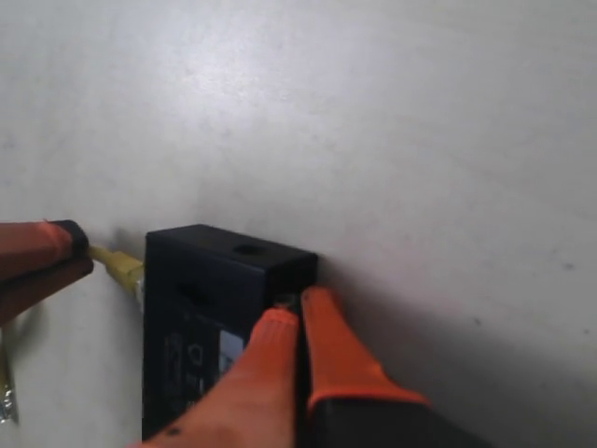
The spot at column 92, row 405 or the spot at column 393, row 101, farther from camera? -> The spot at column 92, row 405.
What depth would a depth sensor at the camera report for the spot at column 394, row 88? -> The spot at column 394, row 88 sits about 4.4 inches away.
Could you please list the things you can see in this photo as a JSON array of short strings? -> ["black box-shaped device with a label", "yellow cable with a connector", "orange and black gripper fingers", "pale tabletop or similar flat surface"]
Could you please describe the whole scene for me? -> A black, box-shaped device with pale markings on its face sits on a pale, lightly speckled surface, with a yellow connector beside it. Orange and black gripper fingers reach in from the bottom, close to the device, and another orange and black piece at the left edge meets the yellow cable. The picture is a little blurry, and there is a soft bright glare near the top.
Is the spot at column 559, row 417 further back in the scene than the box at pixel column 201, row 280? -> No.
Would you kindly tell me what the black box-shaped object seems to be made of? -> It seems to be made of hard black plastic.
